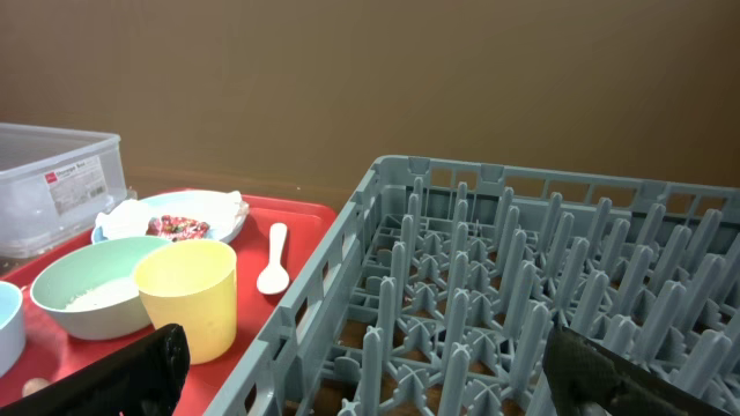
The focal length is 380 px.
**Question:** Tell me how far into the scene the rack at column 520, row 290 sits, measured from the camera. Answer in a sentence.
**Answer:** The camera depth at the rack at column 520, row 290 is 12.1 inches.

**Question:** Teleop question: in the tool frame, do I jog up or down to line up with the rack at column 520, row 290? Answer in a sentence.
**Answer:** In gripper coordinates, pointing straight at the rack at column 520, row 290 requires the gripper to move down.

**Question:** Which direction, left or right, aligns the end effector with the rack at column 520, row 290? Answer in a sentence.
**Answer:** In this image, the rack at column 520, row 290 sits on the gripper's right.

